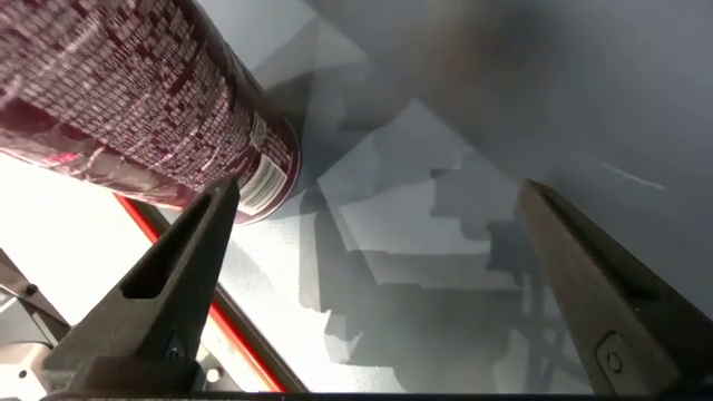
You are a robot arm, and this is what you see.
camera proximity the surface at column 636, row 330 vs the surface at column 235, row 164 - The surface at column 636, row 330.
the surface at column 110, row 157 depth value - 0.09 m.
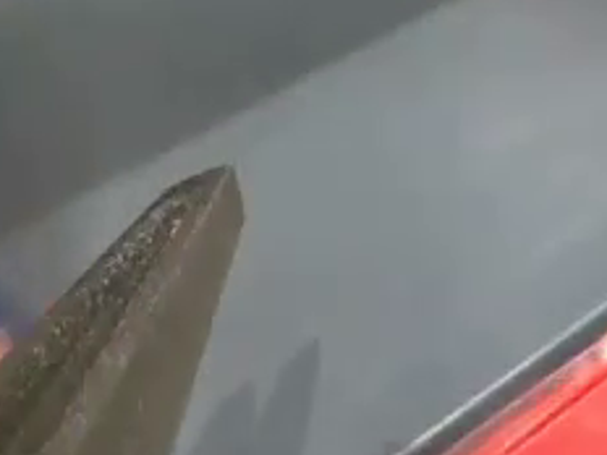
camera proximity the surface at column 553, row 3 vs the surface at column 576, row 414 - The surface at column 576, row 414.
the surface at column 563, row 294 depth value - 0.23 m.
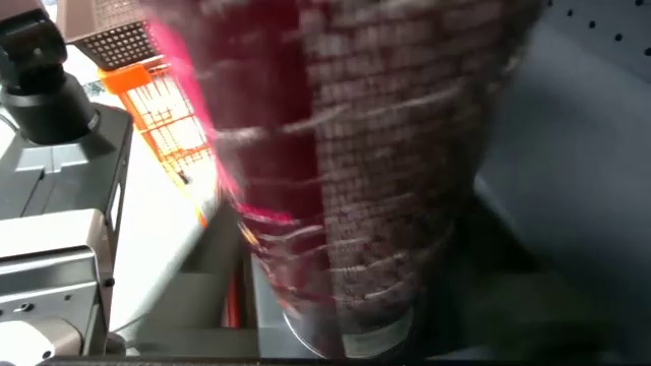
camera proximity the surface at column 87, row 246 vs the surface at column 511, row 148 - The surface at column 511, row 148.
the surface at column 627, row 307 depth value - 0.15 m.
